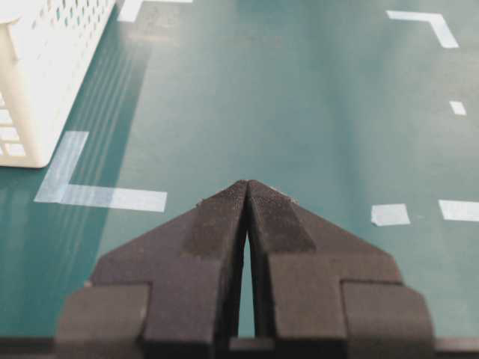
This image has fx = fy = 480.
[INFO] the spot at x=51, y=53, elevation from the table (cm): 7.0
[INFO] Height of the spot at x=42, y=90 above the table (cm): 5.9
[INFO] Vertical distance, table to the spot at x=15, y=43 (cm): 10.5
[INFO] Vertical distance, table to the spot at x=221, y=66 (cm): 0.0
